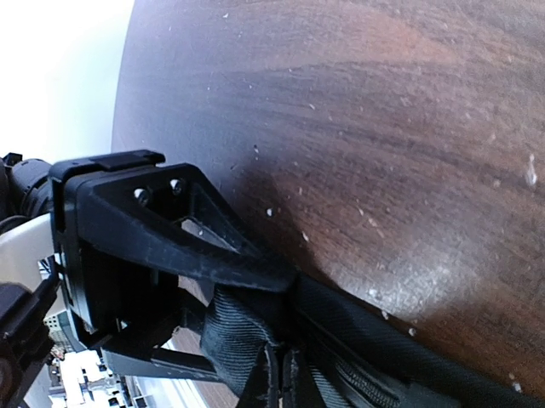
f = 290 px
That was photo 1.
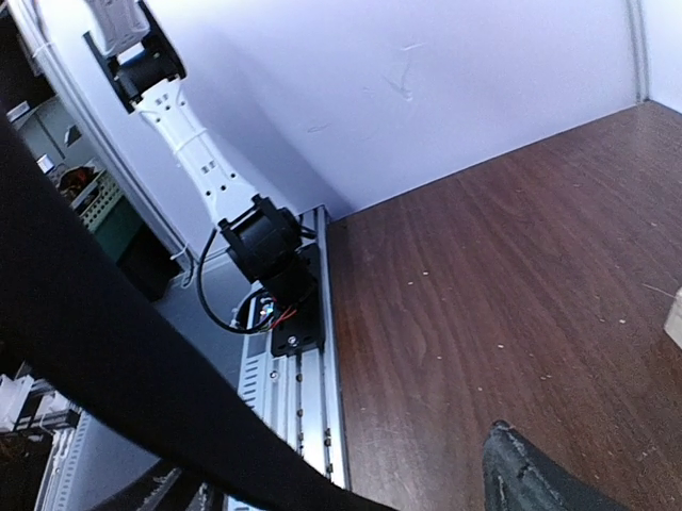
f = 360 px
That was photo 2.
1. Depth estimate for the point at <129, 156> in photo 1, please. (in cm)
Maybe 12.5 cm.
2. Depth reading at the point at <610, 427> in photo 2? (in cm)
It's 21.3 cm away.
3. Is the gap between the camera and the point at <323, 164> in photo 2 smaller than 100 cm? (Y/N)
Y
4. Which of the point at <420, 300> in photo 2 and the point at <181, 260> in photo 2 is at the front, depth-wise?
The closer one is the point at <420, 300> in photo 2.
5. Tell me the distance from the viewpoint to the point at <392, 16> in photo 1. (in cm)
The depth is 6.7 cm.
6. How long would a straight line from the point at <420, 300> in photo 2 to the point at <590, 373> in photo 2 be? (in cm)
Approximately 20.5 cm.
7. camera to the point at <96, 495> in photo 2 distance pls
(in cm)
I'd estimate 34.6 cm.
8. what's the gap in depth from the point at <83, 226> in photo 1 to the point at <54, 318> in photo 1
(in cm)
The point at <54, 318> in photo 1 is 53.7 cm farther back.
